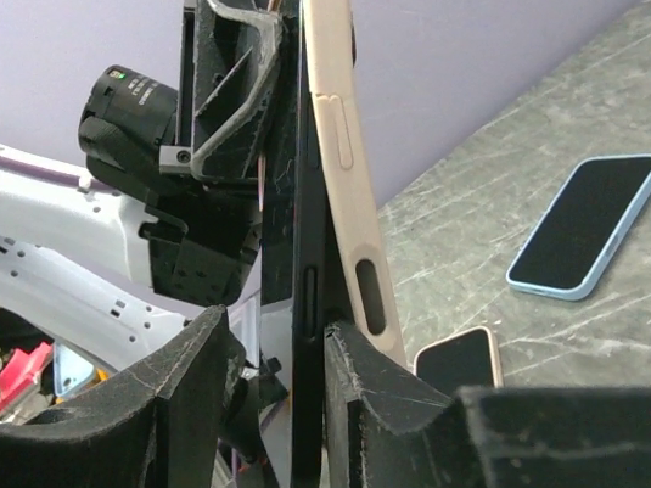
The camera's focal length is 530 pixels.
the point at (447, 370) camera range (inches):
17.4
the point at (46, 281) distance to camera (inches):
16.7
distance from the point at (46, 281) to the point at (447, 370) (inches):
13.4
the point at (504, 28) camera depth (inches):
26.8
